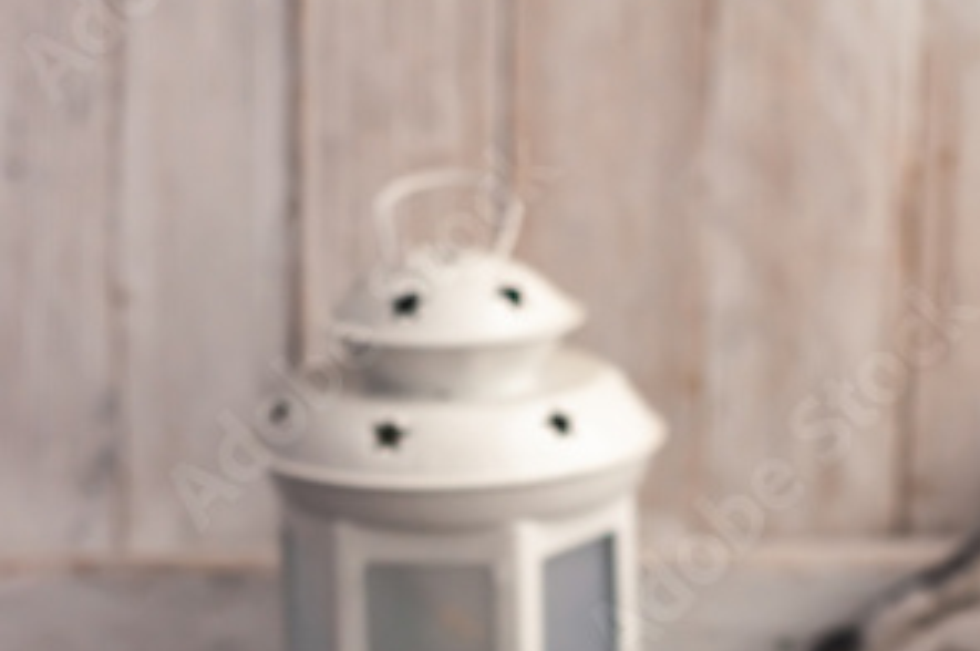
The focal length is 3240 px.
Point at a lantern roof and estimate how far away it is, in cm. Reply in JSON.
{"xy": [456, 390], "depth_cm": 79.5}
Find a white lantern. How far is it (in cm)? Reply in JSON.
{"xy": [460, 546], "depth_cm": 79.2}
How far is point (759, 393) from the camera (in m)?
0.953
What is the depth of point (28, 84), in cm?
91.4
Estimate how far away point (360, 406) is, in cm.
79.7
